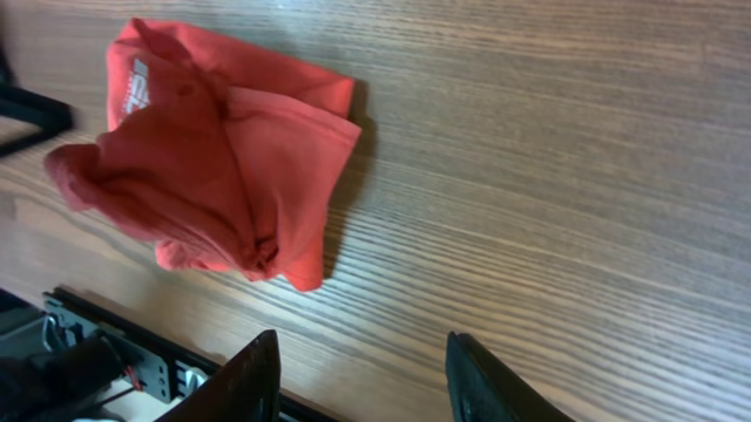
the red cloth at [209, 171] horizontal side vs hand = left
axial distance tip to the red cloth = 18.9 cm
